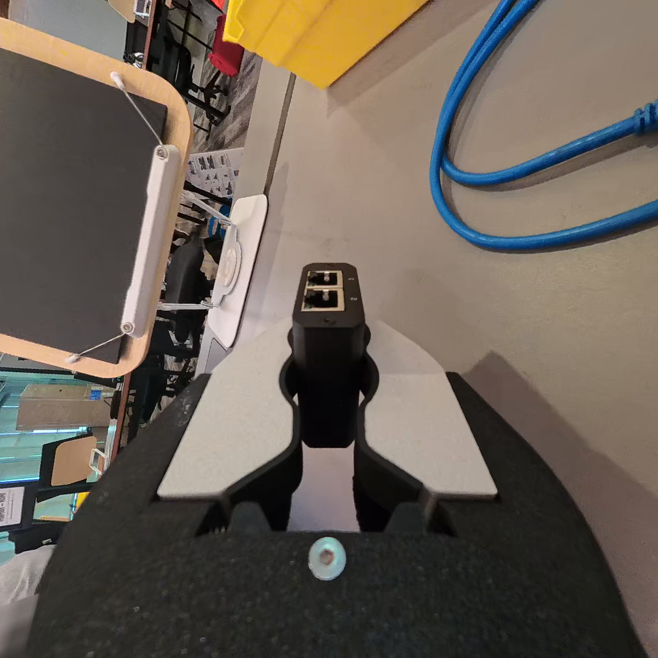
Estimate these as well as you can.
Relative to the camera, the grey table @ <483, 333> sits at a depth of 6.2 inches.
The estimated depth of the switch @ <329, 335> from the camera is 3.5 inches.
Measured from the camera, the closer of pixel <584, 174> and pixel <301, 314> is pixel <301, 314>.
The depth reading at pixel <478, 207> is 6.8 inches.
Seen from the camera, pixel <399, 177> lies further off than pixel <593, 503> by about 4.6 inches.
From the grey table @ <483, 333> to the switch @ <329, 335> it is 4.1 inches.
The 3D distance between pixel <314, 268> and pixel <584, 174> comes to 4.9 inches.
